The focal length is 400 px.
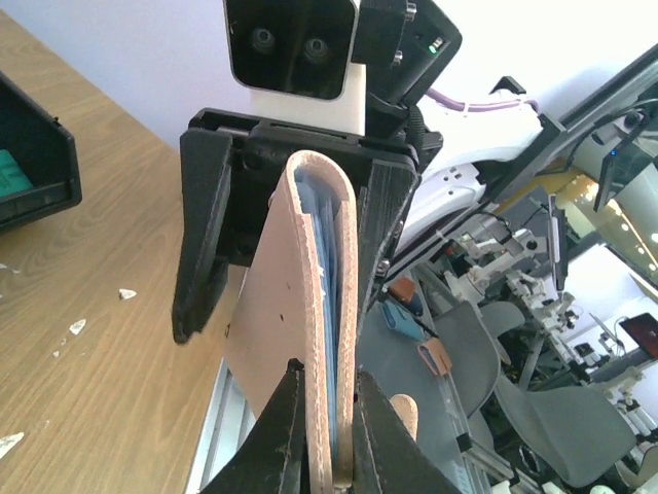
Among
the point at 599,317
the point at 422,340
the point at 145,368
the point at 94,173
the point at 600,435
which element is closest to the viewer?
the point at 145,368

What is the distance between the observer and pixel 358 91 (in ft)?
0.55

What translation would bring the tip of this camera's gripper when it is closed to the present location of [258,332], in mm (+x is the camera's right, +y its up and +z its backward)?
(-23, 7, -38)

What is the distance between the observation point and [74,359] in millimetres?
327

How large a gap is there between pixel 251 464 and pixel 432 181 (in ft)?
1.45

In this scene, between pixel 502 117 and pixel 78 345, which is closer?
pixel 78 345

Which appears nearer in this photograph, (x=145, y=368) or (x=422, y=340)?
(x=145, y=368)

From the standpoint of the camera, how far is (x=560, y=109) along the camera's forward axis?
71.0 centimetres

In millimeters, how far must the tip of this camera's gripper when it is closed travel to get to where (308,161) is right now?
56

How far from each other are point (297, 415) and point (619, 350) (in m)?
4.33

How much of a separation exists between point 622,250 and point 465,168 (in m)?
4.05

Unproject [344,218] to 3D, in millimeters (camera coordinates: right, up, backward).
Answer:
(4, 7, -92)

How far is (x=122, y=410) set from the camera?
330 mm

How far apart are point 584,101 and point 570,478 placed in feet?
3.90

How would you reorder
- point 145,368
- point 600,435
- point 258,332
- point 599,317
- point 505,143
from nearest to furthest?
point 258,332 < point 145,368 < point 505,143 < point 600,435 < point 599,317

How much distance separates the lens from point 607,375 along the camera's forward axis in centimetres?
319.4

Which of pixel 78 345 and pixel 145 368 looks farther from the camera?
pixel 145 368

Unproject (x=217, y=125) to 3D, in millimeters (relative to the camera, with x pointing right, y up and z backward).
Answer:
(-47, 54, -173)

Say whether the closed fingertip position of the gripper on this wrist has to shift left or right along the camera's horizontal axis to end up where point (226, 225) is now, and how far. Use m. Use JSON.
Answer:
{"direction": "left", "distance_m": 0.043}

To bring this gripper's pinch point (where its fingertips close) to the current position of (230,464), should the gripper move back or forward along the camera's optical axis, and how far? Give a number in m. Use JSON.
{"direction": "back", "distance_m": 0.039}

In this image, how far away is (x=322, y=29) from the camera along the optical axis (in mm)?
127

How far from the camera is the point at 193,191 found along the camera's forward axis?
0.460 ft

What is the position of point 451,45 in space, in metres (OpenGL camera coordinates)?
(0.069, 0.114, -0.222)

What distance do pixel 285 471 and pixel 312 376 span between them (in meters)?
0.02

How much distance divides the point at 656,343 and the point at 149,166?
12.800 feet

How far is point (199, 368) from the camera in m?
0.42

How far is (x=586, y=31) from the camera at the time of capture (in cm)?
63.9
